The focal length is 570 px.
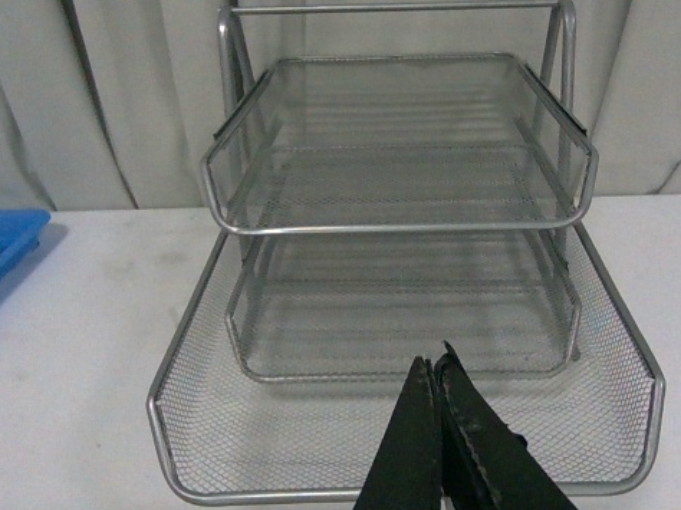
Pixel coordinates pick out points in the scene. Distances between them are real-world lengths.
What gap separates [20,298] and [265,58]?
0.35 m

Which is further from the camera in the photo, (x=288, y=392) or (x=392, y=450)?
(x=288, y=392)

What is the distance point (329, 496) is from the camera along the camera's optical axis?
0.867 ft

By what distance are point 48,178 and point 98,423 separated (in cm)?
37.3

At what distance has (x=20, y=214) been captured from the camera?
2.189ft

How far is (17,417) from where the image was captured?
17.64 inches

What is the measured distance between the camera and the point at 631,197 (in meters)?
0.69

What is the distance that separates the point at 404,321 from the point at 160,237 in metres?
0.31

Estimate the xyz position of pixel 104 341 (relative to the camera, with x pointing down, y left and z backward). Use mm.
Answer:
(77, 210, -518)

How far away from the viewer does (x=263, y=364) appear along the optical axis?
1.567 ft

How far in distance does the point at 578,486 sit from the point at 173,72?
546 mm

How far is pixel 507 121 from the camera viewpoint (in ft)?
2.10

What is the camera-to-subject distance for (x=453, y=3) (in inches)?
21.46

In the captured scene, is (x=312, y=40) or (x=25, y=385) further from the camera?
(x=312, y=40)

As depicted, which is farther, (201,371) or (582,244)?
(582,244)

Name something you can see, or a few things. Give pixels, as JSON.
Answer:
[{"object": "rack", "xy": [398, 219]}]

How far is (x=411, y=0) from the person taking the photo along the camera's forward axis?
0.57 meters

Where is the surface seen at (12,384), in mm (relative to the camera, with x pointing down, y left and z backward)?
(106, 269, -479)
